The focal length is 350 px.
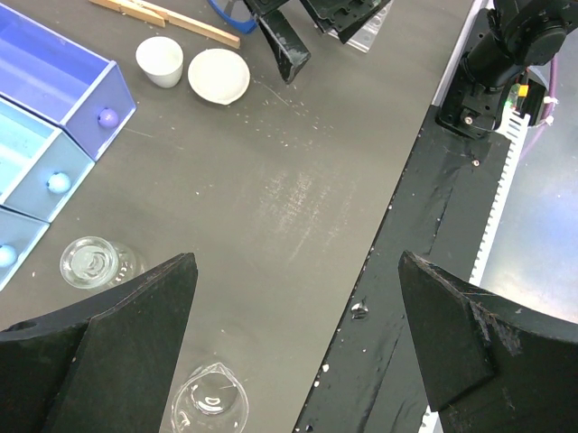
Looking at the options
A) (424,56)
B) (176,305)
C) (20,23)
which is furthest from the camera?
(424,56)

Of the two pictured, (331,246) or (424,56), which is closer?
(331,246)

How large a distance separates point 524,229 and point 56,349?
1.559 feet

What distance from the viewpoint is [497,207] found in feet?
1.370

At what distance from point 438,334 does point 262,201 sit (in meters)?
0.288

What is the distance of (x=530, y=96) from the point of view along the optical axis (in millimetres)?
467

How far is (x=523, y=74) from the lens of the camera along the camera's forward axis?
47.4 cm

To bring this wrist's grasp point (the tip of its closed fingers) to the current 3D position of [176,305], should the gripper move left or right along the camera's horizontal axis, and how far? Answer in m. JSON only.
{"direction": "left", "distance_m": 0.043}

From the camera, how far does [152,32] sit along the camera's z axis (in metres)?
0.405

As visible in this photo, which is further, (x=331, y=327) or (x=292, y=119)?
(x=292, y=119)

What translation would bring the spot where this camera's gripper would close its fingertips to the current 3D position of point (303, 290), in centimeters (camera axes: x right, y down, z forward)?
(1.0, 5.7, 21.5)

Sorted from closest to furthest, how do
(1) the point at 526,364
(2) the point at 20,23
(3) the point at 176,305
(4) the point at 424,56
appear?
(1) the point at 526,364 → (3) the point at 176,305 → (2) the point at 20,23 → (4) the point at 424,56

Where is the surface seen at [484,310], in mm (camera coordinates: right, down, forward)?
(46, 22, 84)

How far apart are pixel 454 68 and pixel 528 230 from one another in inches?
8.90

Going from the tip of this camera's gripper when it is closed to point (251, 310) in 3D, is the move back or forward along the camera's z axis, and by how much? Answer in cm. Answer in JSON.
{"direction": "forward", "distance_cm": 20.2}

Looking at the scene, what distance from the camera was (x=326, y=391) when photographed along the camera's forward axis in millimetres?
342

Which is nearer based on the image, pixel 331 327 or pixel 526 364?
pixel 526 364

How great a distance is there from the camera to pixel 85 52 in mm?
312

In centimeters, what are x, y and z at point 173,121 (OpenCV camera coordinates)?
(-13.1, -10.5, 38.4)

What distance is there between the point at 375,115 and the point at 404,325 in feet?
0.802

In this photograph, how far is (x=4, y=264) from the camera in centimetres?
29.2

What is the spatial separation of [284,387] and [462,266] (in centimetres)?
23.3

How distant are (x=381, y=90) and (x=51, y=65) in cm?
37.2

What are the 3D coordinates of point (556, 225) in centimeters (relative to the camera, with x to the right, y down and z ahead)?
(32.1, 1.1, 42.5)

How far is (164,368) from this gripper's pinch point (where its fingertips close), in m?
0.063

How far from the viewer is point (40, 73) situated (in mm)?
370

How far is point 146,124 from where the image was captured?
37.9 cm
